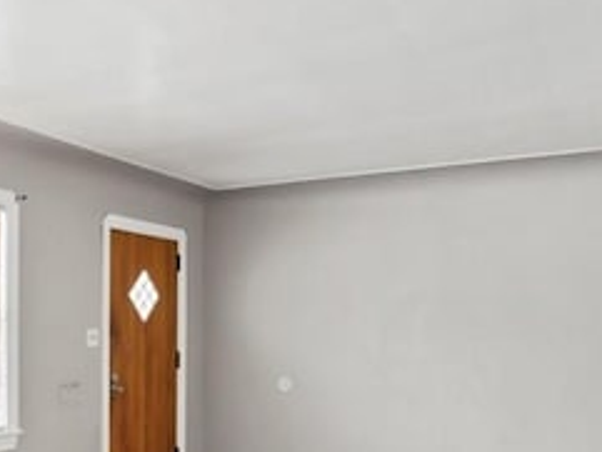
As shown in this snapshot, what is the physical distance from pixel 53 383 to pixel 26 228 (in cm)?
100

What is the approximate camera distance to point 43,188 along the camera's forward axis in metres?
4.56

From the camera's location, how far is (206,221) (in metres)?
6.38

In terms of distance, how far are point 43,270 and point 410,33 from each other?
8.71ft

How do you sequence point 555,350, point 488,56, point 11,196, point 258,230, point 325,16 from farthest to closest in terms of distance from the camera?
point 258,230, point 555,350, point 11,196, point 488,56, point 325,16

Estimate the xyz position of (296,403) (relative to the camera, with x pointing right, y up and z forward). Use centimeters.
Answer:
(-5, -139, 589)

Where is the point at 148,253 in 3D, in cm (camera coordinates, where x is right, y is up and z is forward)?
(-116, -21, 562)

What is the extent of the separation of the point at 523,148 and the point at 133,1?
3049 millimetres

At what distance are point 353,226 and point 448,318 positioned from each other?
38.1 inches

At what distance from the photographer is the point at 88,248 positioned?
194 inches

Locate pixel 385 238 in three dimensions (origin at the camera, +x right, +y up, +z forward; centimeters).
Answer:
(58, -12, 578)

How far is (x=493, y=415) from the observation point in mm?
5352

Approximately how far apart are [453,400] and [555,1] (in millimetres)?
3306

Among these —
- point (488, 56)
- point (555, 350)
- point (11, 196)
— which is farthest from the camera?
point (555, 350)

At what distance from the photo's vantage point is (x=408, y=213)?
5734 millimetres

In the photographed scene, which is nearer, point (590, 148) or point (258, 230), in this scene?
point (590, 148)

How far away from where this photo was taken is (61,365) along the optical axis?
182 inches

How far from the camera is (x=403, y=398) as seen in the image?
5583 millimetres

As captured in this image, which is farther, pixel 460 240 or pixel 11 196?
pixel 460 240

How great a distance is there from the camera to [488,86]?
12.1 ft

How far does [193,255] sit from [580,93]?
3254mm

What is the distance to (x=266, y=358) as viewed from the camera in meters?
6.04

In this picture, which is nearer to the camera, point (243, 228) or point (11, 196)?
point (11, 196)
